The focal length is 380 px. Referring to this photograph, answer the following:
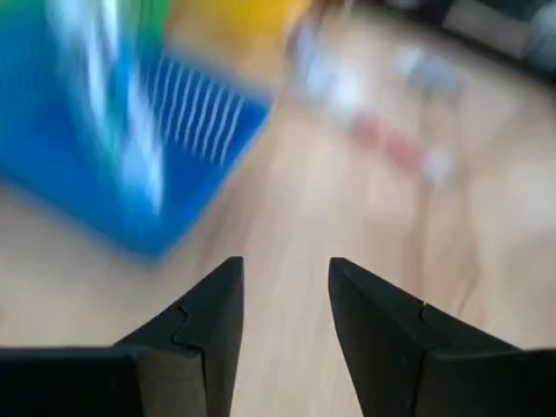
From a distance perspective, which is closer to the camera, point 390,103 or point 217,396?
point 217,396

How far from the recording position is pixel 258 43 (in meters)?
0.388

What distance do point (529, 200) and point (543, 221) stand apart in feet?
0.079

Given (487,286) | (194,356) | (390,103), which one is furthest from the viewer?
(390,103)

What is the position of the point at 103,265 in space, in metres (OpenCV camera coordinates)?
(-0.093, 0.030, 0.193)

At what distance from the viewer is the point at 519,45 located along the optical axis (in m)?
0.574

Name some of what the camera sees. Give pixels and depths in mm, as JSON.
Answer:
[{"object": "blue basket", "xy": [55, 138], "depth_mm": 230}]

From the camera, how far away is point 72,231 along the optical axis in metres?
0.199

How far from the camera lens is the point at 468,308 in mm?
257

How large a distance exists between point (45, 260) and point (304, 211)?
0.525 feet

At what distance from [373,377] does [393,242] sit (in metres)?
0.205

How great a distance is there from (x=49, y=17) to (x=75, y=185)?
11.5 centimetres

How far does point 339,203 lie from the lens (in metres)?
0.280

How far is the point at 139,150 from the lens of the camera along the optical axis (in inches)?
7.88

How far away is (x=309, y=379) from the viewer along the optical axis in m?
0.192

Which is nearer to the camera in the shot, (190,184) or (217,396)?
(217,396)

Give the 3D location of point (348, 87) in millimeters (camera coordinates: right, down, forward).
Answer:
(71, -123, 388)

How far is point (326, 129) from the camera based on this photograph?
33.2 centimetres
